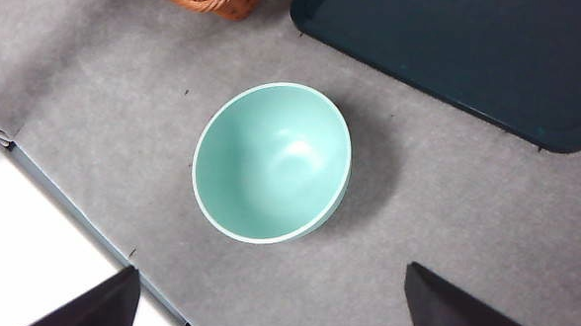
> What is the dark tray located at (461,26)'s position relative to the fingertips, in the tool frame?
Options: right: 14.8 centimetres / up: 5.2 centimetres / forward: 26.4 centimetres | left: 14.8 centimetres / up: 5.2 centimetres / forward: 26.4 centimetres | right: 14.8 centimetres / down: 5.2 centimetres / forward: 26.4 centimetres | left: 14.8 centimetres / down: 5.2 centimetres / forward: 26.4 centimetres
right: 14.8 centimetres / up: 5.2 centimetres / forward: 26.4 centimetres
> Quick one: fingertip distance to the green bowl located at (271,162)?
Options: 24.7 centimetres | 16.8 centimetres
24.7 centimetres
